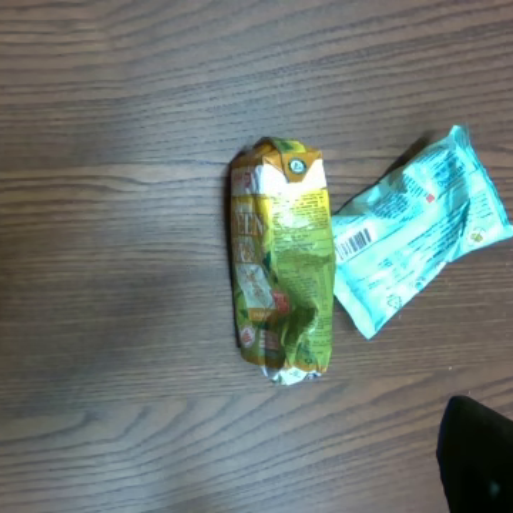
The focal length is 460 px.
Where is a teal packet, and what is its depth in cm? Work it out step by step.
Location: (429, 215)
Edge pixels: (378, 182), (440, 269)
Size in the image = sqrt((440 - 378)^2 + (269 - 182)^2) = 107 px
True size: about 7.0 cm
Depth = focal length * true size / size in the image = 460 * 7.0 / 107 = 30.1 cm
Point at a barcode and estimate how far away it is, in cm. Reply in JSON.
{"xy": [359, 241], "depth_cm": 29.4}
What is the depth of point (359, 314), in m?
0.305
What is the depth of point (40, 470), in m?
0.310
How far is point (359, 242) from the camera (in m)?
0.294
